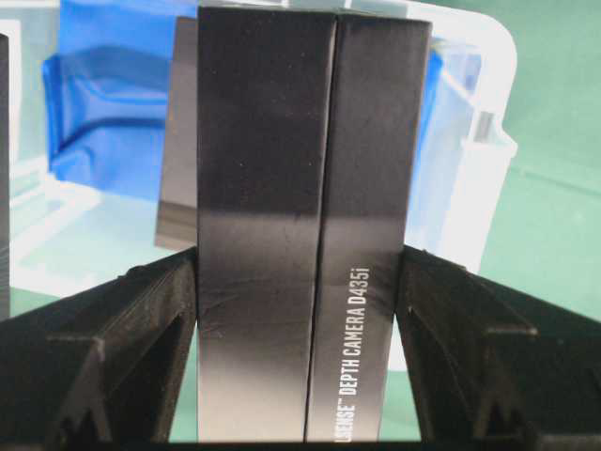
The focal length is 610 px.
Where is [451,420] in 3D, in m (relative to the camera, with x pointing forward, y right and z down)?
(0.117, 0.030, 0.036)

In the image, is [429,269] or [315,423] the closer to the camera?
[429,269]

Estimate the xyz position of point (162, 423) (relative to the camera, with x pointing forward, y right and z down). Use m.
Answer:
(0.126, -0.028, 0.039)

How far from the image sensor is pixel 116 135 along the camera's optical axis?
0.491 meters

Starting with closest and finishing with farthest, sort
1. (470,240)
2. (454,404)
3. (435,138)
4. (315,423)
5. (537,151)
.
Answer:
(454,404) < (315,423) < (470,240) < (435,138) < (537,151)

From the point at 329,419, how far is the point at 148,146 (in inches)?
14.51

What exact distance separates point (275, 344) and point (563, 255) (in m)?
0.387

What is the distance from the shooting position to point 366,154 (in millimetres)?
134

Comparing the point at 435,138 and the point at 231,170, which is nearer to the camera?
the point at 231,170

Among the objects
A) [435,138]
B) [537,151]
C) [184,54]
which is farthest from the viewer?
[537,151]

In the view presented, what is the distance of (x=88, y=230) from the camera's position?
18.79 inches

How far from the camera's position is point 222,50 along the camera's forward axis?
122 mm

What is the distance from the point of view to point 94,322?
0.321 ft

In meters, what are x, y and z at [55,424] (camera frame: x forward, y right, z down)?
(0.079, -0.031, 0.025)

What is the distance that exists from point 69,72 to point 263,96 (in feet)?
1.342

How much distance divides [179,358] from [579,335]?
8.3 cm

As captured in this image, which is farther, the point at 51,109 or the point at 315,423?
the point at 51,109

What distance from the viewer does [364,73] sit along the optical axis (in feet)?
0.414

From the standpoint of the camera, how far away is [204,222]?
13.8 centimetres

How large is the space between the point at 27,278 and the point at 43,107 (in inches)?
6.06

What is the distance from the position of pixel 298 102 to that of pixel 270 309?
0.169 ft

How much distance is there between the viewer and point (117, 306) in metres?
0.105

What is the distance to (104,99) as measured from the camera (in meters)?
0.485
